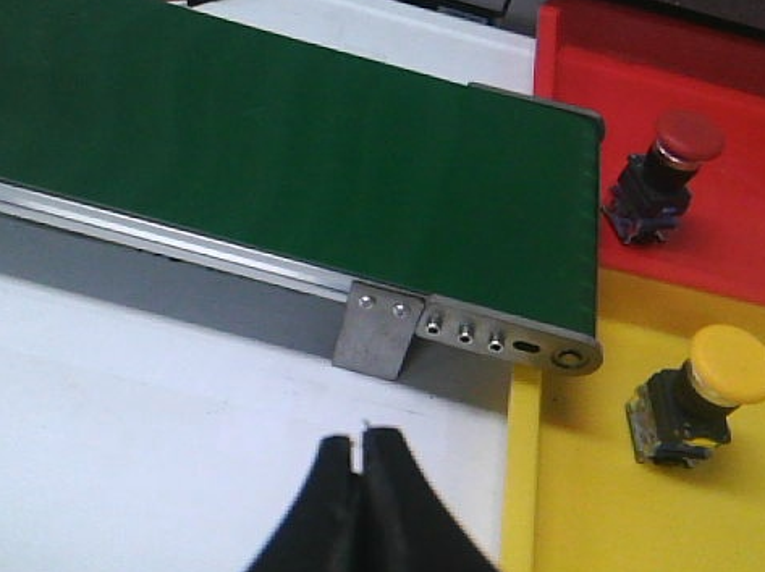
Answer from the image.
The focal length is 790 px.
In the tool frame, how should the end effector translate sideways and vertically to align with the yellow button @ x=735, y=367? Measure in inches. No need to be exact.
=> Right by 6 in / down by 3 in
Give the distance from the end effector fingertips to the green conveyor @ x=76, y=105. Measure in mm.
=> 319 mm
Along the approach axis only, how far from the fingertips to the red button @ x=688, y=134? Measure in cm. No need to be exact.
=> 32 cm
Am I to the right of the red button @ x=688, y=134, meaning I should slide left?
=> No
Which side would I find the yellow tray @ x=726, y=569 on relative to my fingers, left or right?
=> Right
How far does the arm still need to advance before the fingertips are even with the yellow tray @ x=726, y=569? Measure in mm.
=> 190 mm
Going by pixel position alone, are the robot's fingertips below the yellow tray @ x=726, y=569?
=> No
